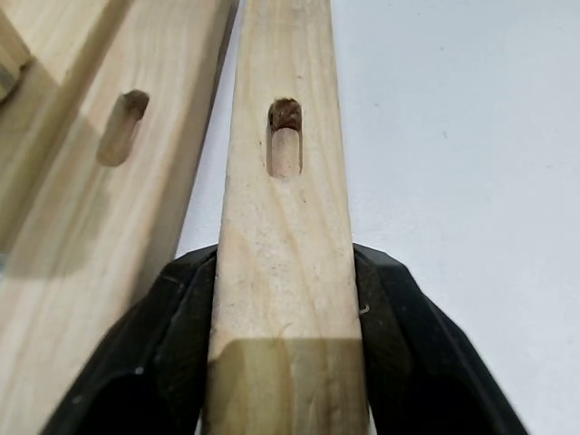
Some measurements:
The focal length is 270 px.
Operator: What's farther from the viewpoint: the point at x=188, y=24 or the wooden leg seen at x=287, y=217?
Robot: The point at x=188, y=24.
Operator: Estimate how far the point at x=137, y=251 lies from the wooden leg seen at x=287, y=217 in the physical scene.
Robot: 46mm.
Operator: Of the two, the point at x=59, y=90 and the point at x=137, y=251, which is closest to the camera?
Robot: The point at x=137, y=251.
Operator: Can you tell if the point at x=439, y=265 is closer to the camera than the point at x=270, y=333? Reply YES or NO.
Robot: NO.
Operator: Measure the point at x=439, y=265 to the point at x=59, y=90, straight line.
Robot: 157mm.
